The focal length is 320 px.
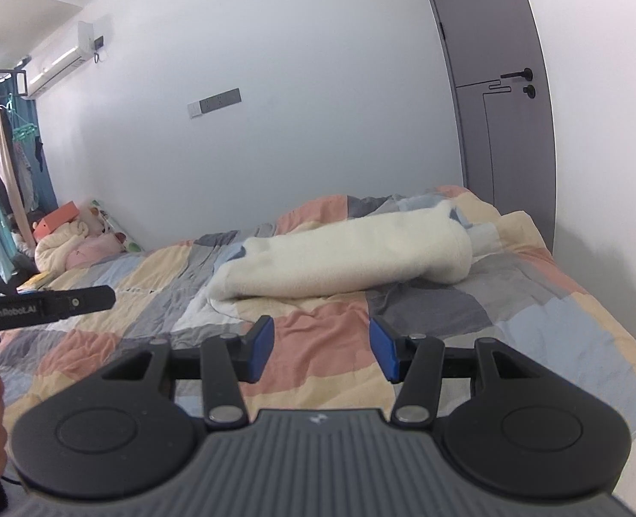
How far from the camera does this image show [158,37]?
4.511 feet

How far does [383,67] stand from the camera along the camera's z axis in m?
1.68

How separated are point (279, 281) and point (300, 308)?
0.05 m

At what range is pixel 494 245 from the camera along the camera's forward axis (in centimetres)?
44.9

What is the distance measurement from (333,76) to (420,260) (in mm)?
1715

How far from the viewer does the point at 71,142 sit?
157.2 cm

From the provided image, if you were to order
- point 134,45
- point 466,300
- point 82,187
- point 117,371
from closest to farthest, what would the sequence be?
point 117,371
point 466,300
point 134,45
point 82,187

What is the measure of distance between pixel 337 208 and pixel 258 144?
1.18 m

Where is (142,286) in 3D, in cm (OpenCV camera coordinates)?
(-51.0, 8.7, 82.0)

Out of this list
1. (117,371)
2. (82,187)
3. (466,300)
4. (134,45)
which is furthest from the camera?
(82,187)

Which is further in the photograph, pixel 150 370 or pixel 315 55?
pixel 315 55

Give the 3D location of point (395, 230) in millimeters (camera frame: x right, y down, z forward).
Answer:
(121, -43, 480)

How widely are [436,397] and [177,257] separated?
99.8 cm

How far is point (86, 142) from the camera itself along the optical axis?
62.57 inches

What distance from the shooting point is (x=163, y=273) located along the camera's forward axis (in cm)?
86.7

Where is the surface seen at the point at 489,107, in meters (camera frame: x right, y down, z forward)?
(0.882, -0.763, 1.314)

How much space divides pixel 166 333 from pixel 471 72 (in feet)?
6.02

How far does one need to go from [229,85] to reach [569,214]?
1.88m

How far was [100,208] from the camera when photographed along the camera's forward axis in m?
1.76

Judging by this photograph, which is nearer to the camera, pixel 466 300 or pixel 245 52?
pixel 466 300

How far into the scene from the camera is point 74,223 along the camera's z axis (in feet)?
5.34

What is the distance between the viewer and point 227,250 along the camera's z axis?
91.8 cm
